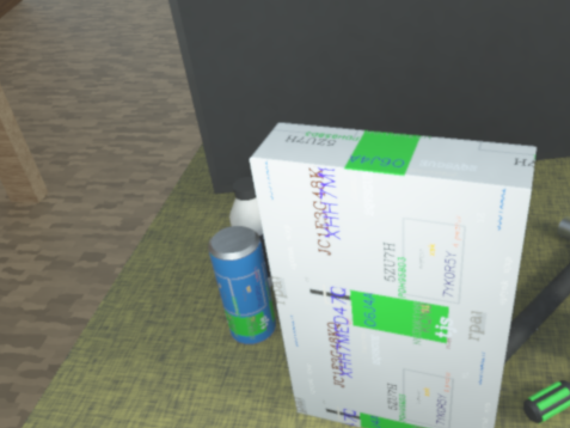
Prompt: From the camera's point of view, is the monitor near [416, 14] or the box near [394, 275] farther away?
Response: monitor

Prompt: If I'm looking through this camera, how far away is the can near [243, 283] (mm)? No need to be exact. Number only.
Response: 616

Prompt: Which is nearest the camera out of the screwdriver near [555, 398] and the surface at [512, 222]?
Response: surface at [512, 222]

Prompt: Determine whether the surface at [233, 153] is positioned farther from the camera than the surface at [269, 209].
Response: Yes.

